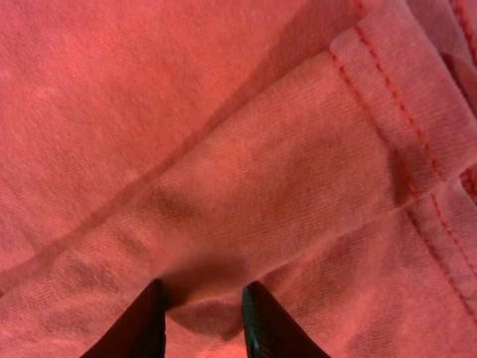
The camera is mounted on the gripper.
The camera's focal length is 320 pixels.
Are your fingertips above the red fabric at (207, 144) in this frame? No
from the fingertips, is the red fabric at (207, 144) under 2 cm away No
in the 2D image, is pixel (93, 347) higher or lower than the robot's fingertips Lower
